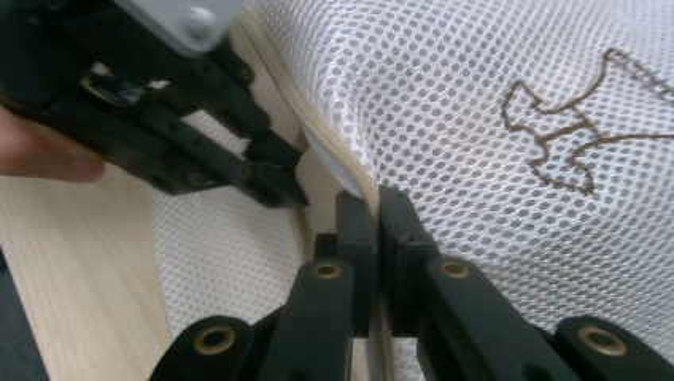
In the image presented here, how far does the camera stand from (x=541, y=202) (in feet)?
0.397

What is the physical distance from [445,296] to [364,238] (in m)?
0.023

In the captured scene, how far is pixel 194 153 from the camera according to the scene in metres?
0.134

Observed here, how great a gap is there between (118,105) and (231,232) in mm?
100

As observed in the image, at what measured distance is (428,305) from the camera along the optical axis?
67 millimetres

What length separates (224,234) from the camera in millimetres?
196

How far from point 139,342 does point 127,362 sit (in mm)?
11

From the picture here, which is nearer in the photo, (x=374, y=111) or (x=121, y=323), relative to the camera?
(x=374, y=111)

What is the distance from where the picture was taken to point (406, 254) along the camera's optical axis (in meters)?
0.076

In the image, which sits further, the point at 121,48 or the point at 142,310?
the point at 142,310

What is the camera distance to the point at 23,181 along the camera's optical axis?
20.6 centimetres

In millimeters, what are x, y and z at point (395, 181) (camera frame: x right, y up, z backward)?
(20, 3, -120)

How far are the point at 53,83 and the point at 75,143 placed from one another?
0.022 meters

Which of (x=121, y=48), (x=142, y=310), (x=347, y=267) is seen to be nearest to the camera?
(x=347, y=267)

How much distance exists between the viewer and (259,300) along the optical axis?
18.2 centimetres

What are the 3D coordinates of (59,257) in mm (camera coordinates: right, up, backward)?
(-157, -38, -194)

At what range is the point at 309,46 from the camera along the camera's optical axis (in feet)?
0.359
